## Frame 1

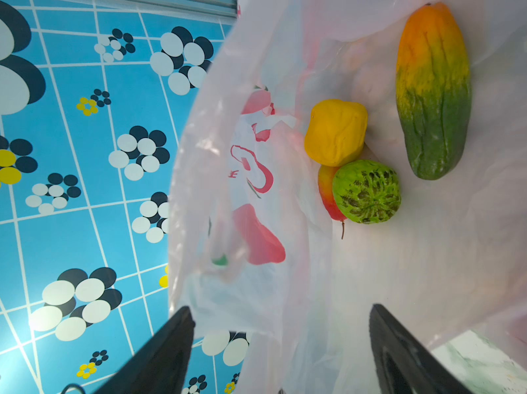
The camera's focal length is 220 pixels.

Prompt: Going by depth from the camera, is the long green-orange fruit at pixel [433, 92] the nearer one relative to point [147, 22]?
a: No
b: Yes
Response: b: Yes

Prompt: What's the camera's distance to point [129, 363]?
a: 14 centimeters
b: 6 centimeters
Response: b: 6 centimeters

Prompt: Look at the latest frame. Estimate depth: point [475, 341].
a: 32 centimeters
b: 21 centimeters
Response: b: 21 centimeters

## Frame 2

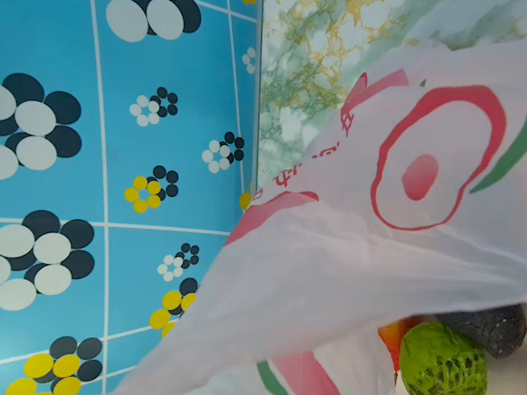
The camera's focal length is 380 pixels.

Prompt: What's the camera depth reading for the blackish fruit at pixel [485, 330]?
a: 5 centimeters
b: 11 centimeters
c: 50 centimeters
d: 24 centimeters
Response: d: 24 centimeters

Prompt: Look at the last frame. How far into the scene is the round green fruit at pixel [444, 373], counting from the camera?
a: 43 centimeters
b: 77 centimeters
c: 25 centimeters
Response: c: 25 centimeters

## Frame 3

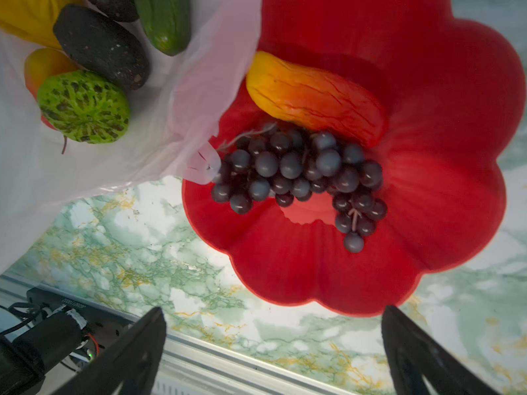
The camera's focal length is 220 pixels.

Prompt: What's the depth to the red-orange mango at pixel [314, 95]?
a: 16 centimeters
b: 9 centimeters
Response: a: 16 centimeters

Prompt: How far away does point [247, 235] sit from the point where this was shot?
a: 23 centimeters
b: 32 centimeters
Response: a: 23 centimeters

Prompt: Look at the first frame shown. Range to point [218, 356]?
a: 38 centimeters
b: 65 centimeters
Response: b: 65 centimeters

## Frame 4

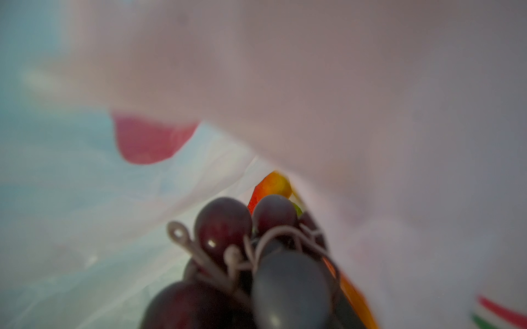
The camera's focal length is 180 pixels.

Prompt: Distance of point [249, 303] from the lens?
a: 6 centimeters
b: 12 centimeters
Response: a: 6 centimeters

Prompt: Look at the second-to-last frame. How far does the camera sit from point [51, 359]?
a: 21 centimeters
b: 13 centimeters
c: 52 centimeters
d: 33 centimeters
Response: d: 33 centimeters

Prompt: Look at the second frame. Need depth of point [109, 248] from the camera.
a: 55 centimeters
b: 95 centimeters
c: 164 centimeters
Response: a: 55 centimeters

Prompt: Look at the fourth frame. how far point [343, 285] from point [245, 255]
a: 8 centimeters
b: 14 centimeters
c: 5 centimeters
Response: b: 14 centimeters

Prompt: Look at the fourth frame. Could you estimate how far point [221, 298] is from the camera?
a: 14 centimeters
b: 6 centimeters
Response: b: 6 centimeters

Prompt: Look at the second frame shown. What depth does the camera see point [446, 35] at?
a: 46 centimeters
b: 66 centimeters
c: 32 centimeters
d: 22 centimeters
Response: c: 32 centimeters

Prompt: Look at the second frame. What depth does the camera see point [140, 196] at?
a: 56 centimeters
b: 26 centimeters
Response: a: 56 centimeters

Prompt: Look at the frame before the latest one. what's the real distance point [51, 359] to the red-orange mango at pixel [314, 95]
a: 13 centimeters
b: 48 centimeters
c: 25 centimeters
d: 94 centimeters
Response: b: 48 centimeters

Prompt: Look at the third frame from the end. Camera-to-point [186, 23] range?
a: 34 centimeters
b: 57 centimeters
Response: b: 57 centimeters

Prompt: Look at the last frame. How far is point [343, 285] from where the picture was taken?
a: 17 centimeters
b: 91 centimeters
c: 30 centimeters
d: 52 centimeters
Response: a: 17 centimeters

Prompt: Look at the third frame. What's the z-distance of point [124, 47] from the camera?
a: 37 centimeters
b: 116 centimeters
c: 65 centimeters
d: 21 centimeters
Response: d: 21 centimeters

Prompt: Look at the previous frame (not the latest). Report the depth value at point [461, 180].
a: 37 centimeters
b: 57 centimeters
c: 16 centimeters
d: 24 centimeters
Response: c: 16 centimeters

